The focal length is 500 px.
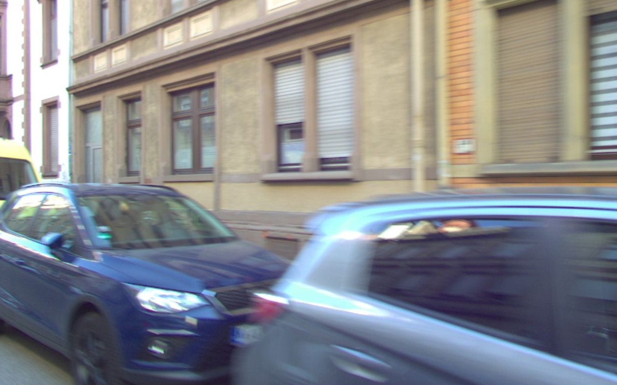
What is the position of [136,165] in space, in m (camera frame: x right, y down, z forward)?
(-4.32, -0.66, 12.61)

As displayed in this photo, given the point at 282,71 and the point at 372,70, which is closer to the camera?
the point at 372,70

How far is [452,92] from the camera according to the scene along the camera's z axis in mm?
6172

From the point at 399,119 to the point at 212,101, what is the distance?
204 inches

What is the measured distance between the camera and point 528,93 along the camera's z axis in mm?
5685

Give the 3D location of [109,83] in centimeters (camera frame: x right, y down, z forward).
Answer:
(-480, -256, 1203)

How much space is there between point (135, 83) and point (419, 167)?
7.79 meters

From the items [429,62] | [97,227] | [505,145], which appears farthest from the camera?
[429,62]

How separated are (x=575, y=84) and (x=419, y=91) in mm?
1847

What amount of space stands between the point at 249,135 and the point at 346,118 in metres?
2.11

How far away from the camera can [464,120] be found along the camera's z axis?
607 centimetres

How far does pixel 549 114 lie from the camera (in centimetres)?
558

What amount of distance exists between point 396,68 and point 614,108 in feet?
8.80

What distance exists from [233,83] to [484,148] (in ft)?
16.5

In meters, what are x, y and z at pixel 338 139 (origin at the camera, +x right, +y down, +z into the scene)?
(0.48, -0.82, 7.70)

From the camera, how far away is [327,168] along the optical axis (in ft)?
26.3

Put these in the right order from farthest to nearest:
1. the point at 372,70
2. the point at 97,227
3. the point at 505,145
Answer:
the point at 372,70, the point at 505,145, the point at 97,227

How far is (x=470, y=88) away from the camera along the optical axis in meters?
6.03

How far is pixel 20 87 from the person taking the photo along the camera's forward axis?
16.4m

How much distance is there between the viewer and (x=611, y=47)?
5.30 meters

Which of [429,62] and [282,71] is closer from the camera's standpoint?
[429,62]

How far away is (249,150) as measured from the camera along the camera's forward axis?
8.89 m

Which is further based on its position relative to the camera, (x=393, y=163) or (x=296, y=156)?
(x=296, y=156)
